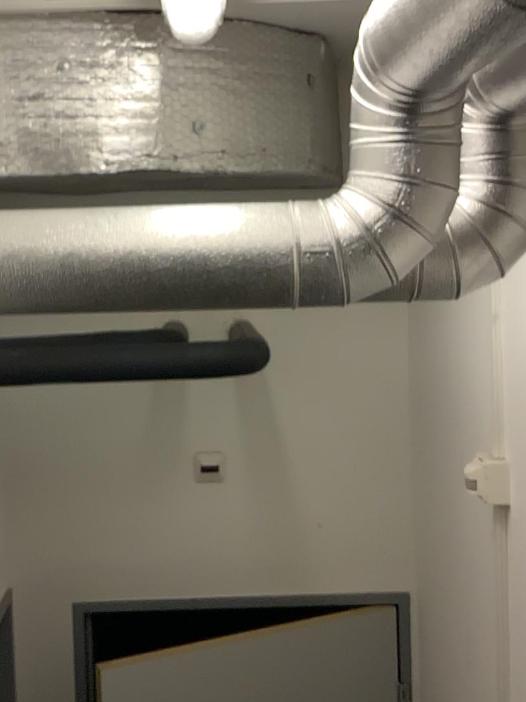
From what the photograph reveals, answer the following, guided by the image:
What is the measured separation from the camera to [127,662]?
2.70 meters

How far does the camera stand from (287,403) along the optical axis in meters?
3.01

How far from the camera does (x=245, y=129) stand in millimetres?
2240

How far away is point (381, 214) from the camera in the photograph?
4.36 feet

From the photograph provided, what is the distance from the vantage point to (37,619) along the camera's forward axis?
118 inches

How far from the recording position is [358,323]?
2.98 meters

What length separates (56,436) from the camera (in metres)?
2.94

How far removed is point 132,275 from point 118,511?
1788 mm

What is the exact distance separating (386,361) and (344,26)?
3.48 ft

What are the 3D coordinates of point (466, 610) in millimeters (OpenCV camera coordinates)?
(475, 607, 2470)

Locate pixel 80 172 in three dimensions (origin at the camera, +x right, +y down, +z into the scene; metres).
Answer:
(-0.38, -0.37, 2.08)

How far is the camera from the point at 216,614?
9.49ft

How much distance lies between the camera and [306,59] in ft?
7.69

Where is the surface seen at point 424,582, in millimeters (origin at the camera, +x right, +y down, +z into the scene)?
(454, 653, 2967)
